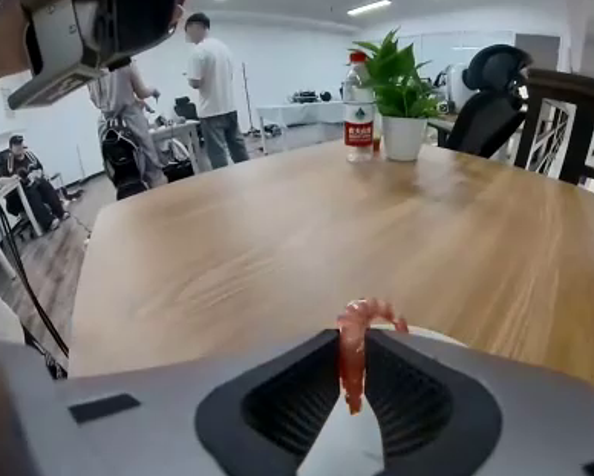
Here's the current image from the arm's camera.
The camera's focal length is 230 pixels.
- the potted plant seen at <394, 103> observed depth (cm): 40.3
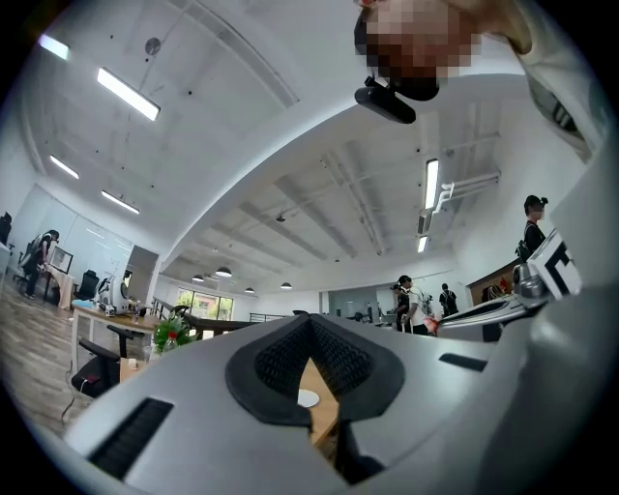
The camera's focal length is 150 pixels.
- the spot at <355, 173> observed depth (cm): 250.6
